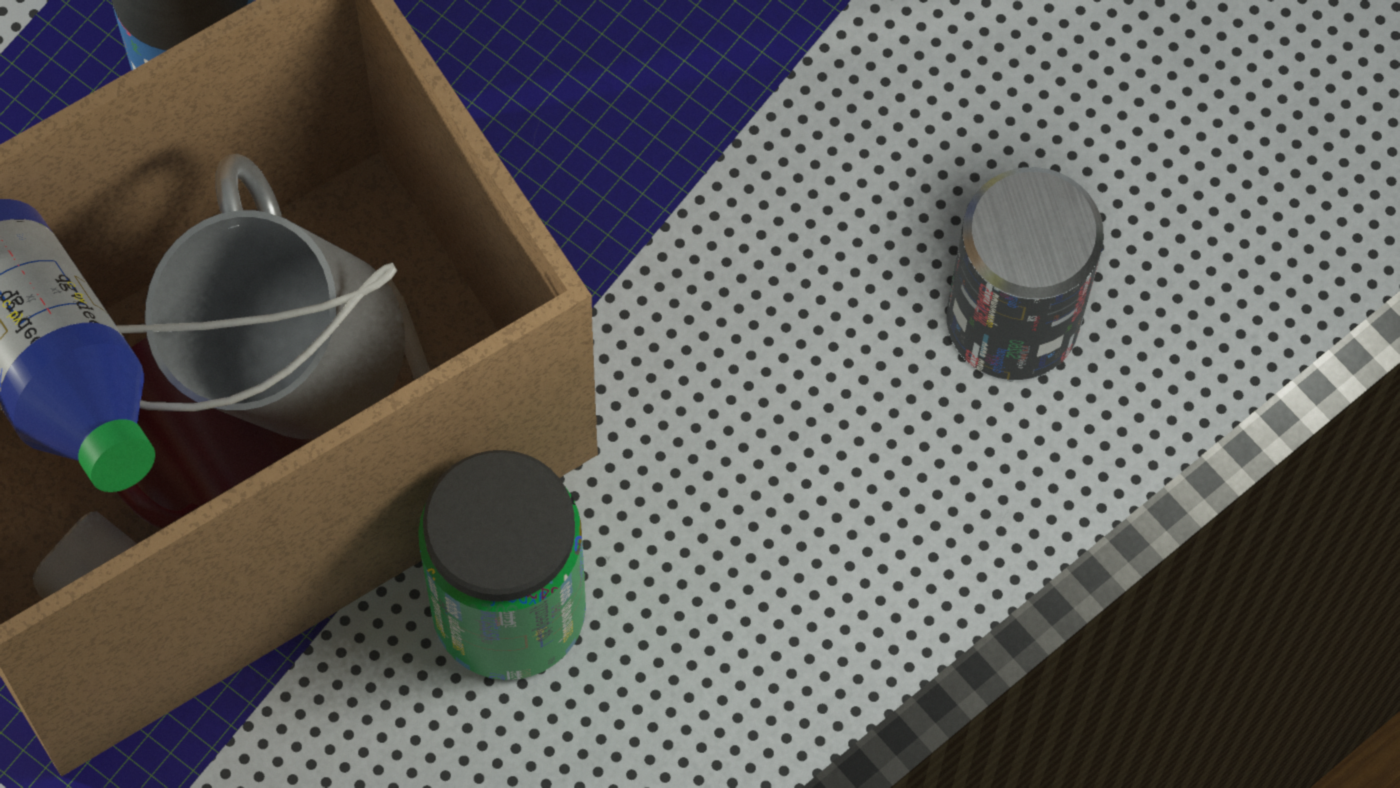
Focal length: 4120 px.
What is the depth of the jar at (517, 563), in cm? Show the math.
True span ≈ 7.2 cm
Edges: (424, 569), (583, 560)
Span in the image = √((583 - 424)² + (569 - 560)²) = 159 px
Depth = focal length × true span / span in the image = 4120 × 7.2 / 159 = 186.6 cm
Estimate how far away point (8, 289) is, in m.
1.803
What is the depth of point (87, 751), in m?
1.944
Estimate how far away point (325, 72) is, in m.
1.938
